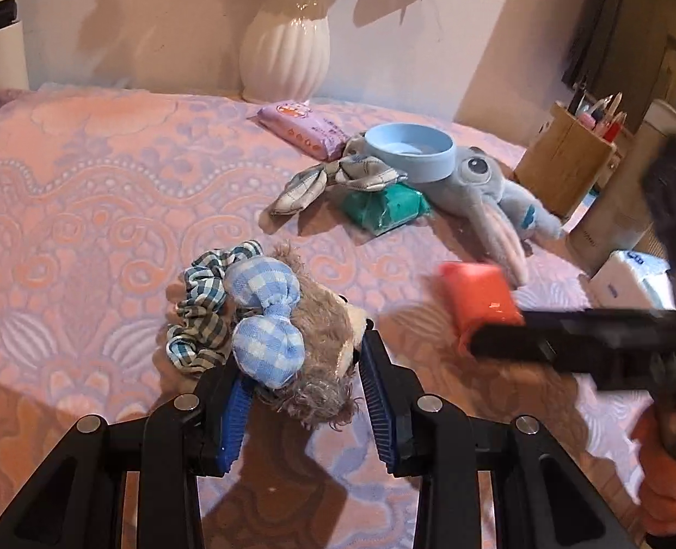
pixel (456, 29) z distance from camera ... 34 centimetres
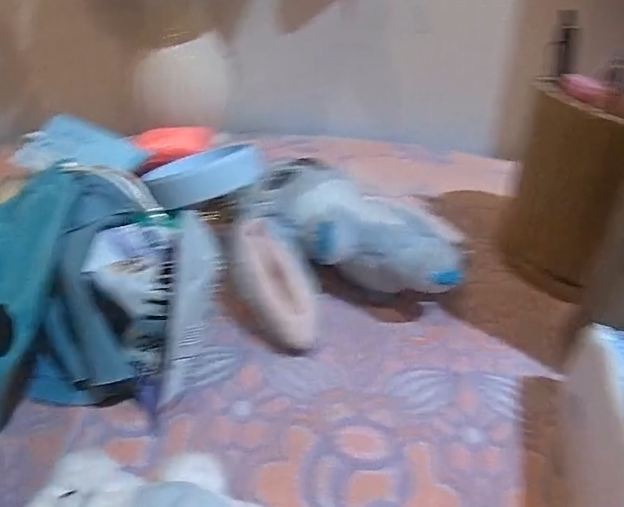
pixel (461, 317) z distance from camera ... 26 centimetres
